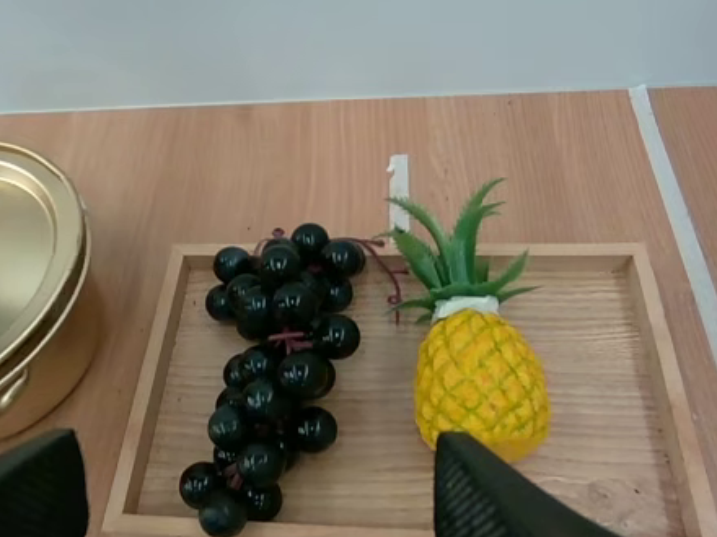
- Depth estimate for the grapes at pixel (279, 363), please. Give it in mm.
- 269 mm.
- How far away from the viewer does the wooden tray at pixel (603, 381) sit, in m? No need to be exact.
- 0.31 m.
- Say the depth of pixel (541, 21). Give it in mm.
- 405 mm.
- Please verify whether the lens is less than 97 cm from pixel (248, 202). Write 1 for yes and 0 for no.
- 1
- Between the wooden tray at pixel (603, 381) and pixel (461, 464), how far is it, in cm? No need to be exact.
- 24 cm.
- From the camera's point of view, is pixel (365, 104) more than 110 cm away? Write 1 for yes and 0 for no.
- 0
